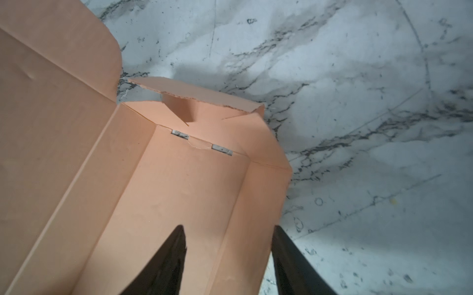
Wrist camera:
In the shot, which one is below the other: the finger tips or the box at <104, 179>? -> The finger tips.
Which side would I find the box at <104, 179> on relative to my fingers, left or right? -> Left.
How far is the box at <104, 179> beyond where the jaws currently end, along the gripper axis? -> 53 mm.
